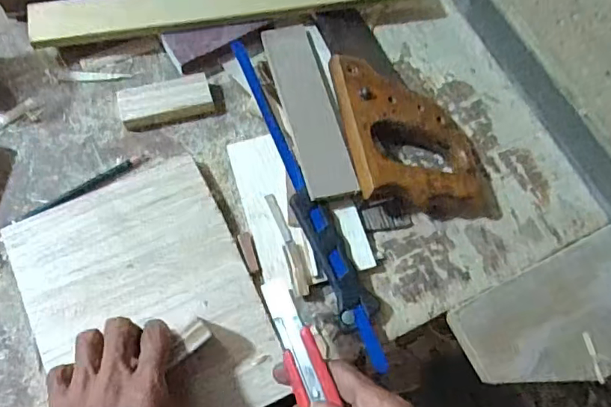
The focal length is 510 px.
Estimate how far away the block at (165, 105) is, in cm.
45.7
